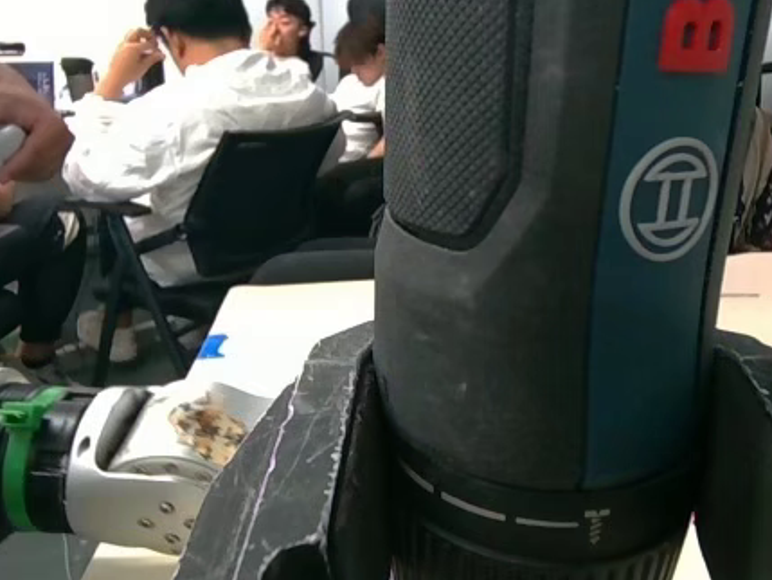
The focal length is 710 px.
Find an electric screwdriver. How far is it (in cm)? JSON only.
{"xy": [580, 4], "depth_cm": 5.7}
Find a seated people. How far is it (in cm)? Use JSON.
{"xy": [144, 150], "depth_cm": 138.6}
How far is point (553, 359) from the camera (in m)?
0.066
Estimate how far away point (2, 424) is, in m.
0.284
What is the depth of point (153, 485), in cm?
27.3
